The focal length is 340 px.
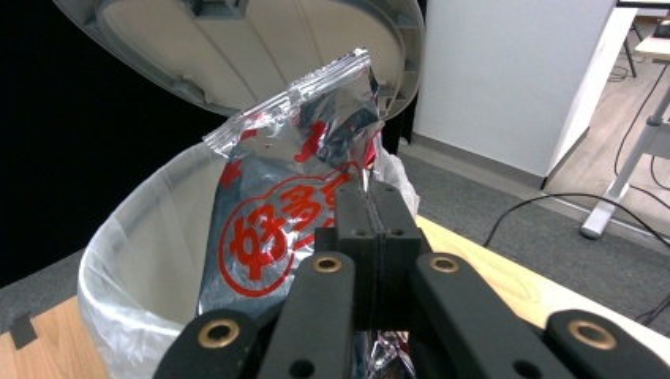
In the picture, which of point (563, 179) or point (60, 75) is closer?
point (60, 75)

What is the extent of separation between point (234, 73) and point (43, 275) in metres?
1.48

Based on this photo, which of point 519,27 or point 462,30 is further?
point 462,30

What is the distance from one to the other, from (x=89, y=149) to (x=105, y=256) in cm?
110.6

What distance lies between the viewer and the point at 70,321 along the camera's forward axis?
0.43 metres

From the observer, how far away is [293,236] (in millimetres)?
114

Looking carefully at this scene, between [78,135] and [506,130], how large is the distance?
1.74 meters

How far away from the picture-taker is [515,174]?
5.648 feet

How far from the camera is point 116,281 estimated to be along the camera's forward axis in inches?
7.61

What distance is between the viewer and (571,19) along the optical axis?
51.04 inches

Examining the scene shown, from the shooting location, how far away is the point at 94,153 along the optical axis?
3.595 ft

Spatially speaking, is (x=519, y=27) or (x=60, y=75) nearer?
(x=60, y=75)

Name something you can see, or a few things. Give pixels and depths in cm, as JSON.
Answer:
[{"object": "raised grey round plastic lid", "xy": [261, 48], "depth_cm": 21.3}]

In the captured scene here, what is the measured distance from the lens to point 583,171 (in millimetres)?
1769

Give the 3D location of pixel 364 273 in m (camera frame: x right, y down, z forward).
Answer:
(0.007, 0.020, 0.080)

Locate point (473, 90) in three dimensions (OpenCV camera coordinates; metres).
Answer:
(0.682, -0.483, 1.681)

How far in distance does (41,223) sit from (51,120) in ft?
1.13

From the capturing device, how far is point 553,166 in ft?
5.47
